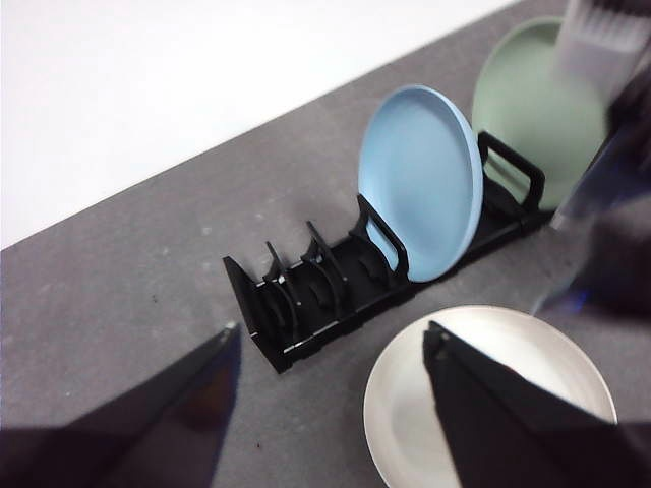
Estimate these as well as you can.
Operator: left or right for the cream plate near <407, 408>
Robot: The cream plate near <407, 408>? right.
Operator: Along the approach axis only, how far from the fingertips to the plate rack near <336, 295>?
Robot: Estimated 34.2 cm.
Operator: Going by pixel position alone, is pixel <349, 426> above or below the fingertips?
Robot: Pixel <349, 426> appears below the fingertips in the image.
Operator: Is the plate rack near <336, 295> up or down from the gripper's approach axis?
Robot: It's down in the gripper's frame.
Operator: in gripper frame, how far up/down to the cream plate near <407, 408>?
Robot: It's 22.3 cm down.
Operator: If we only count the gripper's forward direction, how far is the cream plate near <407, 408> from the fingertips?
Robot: Something like 23.7 cm.
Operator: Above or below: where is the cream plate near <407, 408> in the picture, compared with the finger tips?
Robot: In the picture, the cream plate near <407, 408> is below the finger tips.
